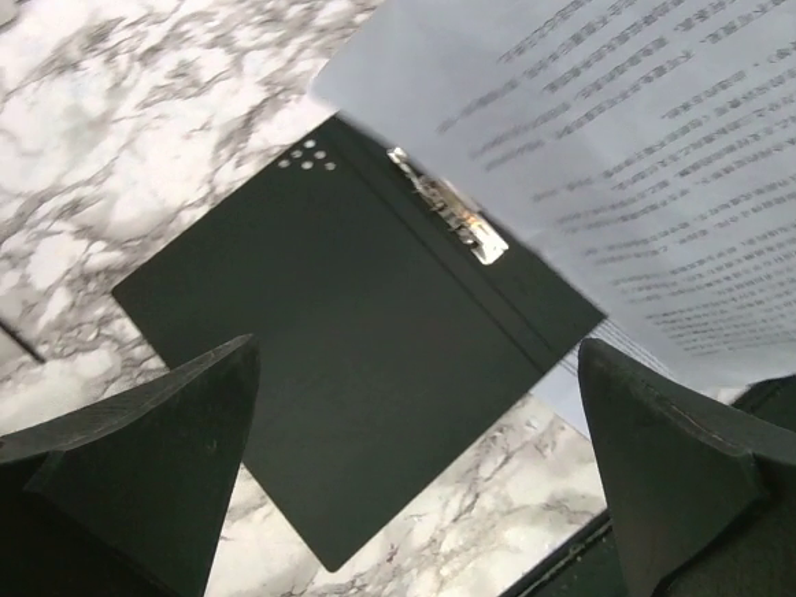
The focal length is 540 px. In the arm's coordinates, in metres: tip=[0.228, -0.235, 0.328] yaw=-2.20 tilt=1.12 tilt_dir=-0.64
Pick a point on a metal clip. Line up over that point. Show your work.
Metal clip: at (445, 207)
Spot straight below the gripper: (426, 392)
Error right in the picture ~ 0.018 m
Error up in the picture ~ 0.163 m
Picture right, in the arm's axes = (cos(yaw), sin(yaw)) = (cos(-2.20), sin(-2.20)) = (-0.589, -0.808)
Picture up, in the arm's axes = (-sin(yaw), cos(yaw)) = (0.808, -0.589)
Move = error right * picture right + error up * picture up = 0.018 * (-0.589, -0.808) + 0.163 * (0.808, -0.589) = (0.121, -0.111) m
New position = tip + move = (0.228, -0.235) + (0.121, -0.111) = (0.349, -0.346) m
Distance to move = sqrt(0.121**2 + (-0.111)**2) = 0.164 m
Lined up already (within 0.02 m)? 0.164 >= 0.02, so no
